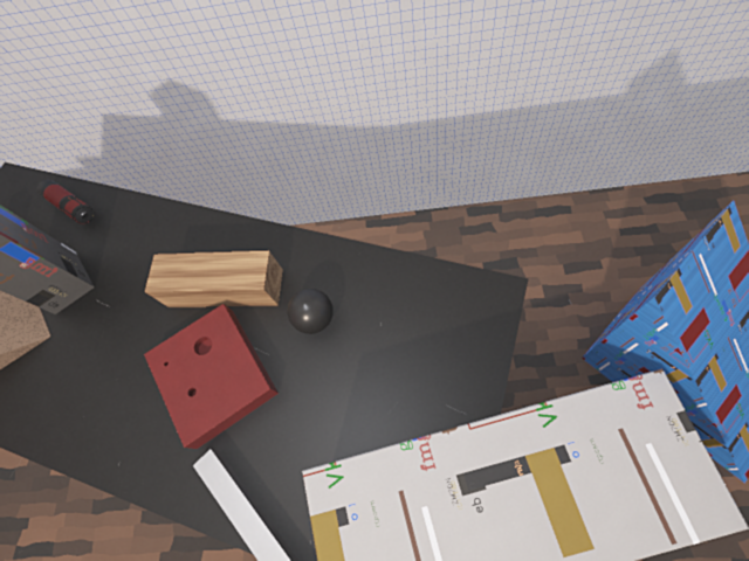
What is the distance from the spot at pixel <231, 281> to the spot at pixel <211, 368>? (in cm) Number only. 8
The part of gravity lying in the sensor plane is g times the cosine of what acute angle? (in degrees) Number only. 65
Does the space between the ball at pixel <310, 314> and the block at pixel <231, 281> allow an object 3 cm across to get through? No
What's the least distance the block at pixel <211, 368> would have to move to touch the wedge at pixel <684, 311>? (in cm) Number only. 26
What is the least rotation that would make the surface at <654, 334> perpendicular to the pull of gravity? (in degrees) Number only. 90
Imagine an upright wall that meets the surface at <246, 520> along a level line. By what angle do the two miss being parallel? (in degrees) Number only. 90
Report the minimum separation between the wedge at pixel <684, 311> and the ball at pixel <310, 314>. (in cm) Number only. 21
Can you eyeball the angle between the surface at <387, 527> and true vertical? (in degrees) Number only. 90
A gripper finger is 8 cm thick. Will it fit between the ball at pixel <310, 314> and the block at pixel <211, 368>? No
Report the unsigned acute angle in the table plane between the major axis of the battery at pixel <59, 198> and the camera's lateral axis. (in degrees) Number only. 35
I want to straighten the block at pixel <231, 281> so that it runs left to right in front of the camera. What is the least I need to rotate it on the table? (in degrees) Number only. 2
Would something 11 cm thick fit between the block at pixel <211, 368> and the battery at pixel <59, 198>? Yes
